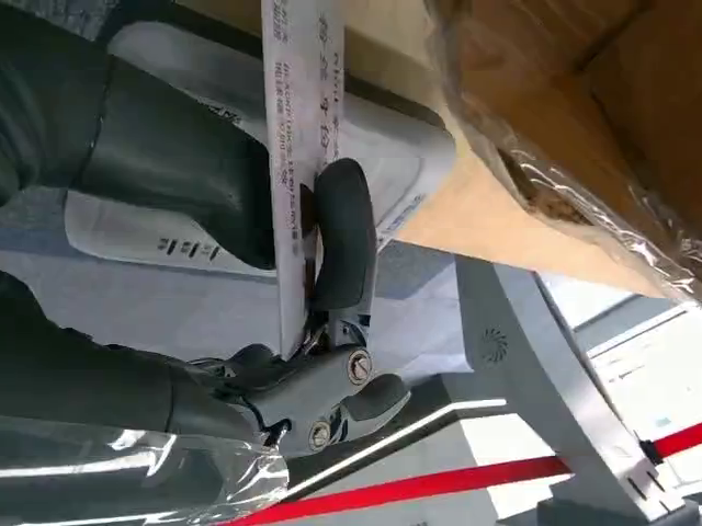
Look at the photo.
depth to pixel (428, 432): 305 cm
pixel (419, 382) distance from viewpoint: 315 cm
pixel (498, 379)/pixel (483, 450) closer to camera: pixel (498, 379)
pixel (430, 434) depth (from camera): 304 cm
